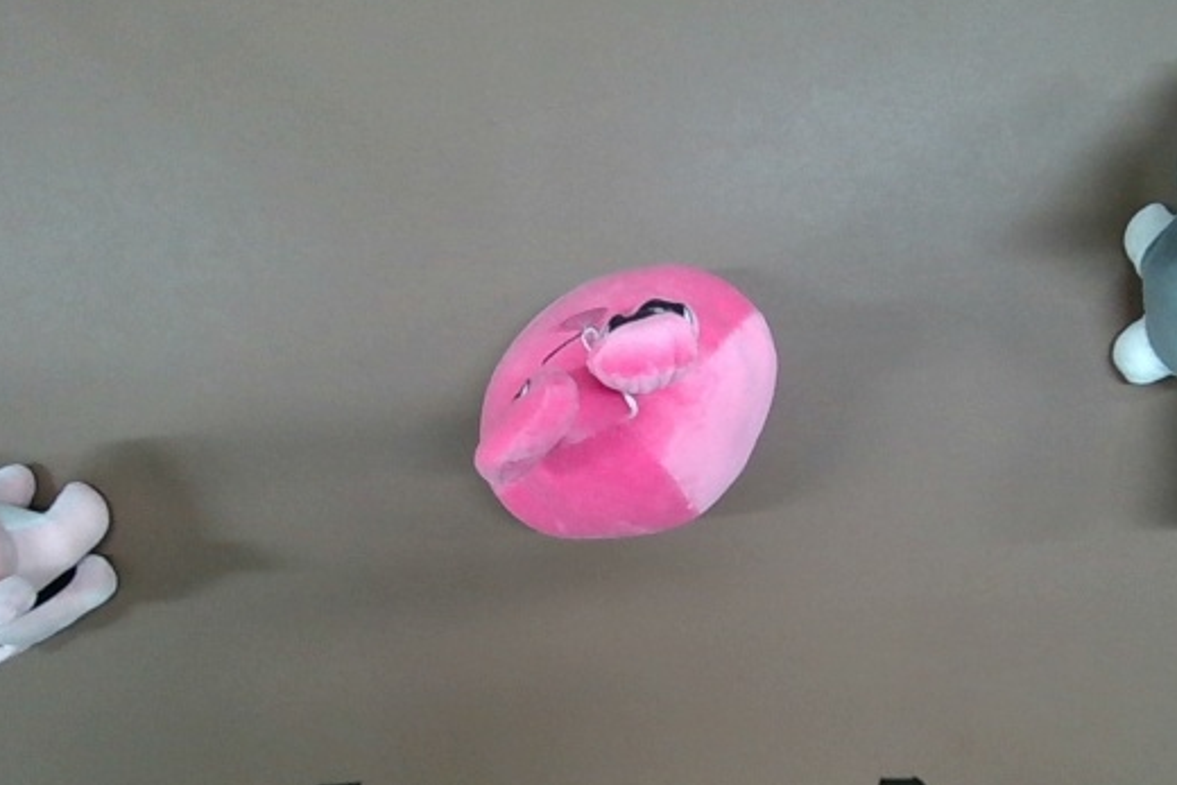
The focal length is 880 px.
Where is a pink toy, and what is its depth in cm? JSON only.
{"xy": [625, 406], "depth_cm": 43.6}
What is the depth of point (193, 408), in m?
0.611
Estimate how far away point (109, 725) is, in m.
0.673
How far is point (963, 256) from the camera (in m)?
0.562
